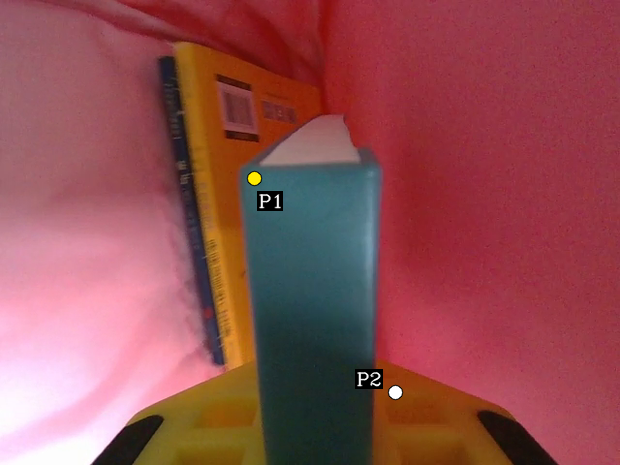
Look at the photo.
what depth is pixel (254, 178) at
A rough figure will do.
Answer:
Around 47 millimetres
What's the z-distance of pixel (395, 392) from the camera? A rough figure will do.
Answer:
Around 70 millimetres
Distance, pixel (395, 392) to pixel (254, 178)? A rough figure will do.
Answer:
Around 49 millimetres
